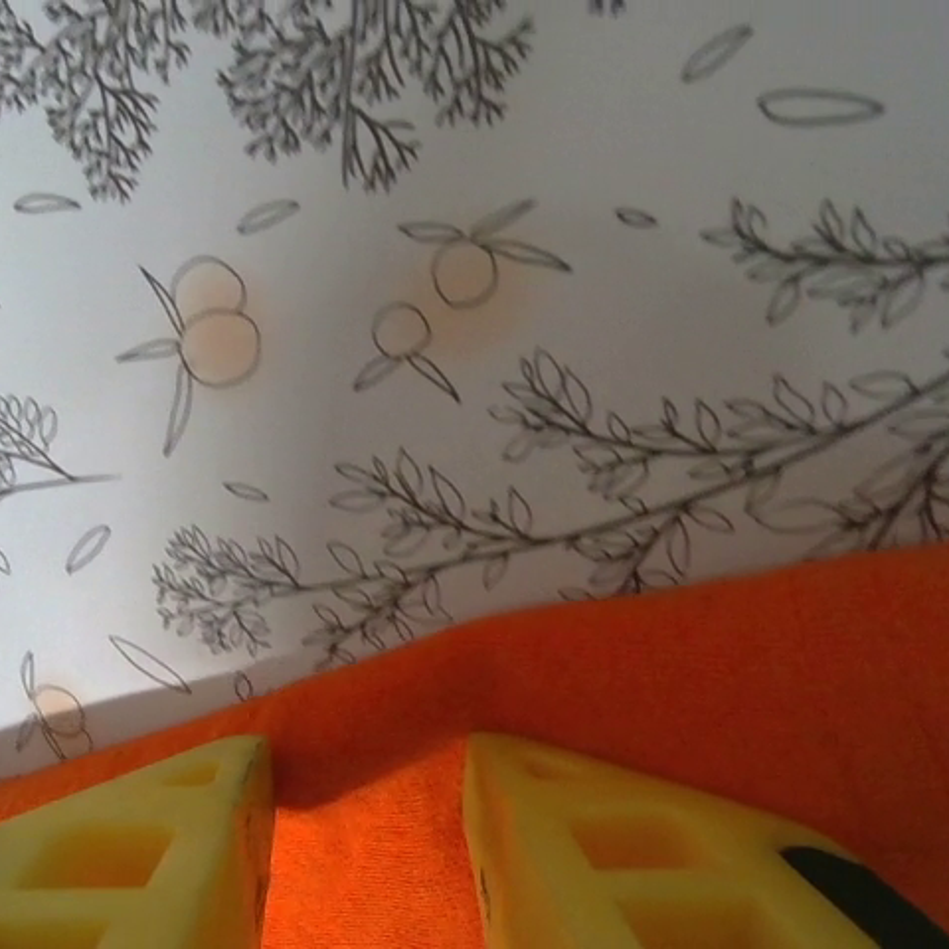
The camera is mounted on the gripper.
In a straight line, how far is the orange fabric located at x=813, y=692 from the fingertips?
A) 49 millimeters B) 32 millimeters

A) 49 millimeters

